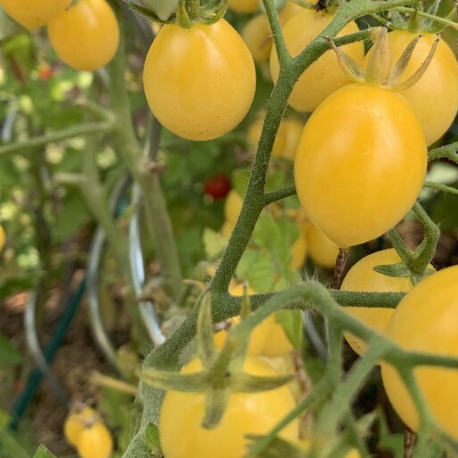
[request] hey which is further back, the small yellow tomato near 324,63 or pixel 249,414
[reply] The small yellow tomato near 324,63.
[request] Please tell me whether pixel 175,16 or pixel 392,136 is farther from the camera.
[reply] Pixel 175,16.
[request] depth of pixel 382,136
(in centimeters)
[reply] About 20.4 cm.
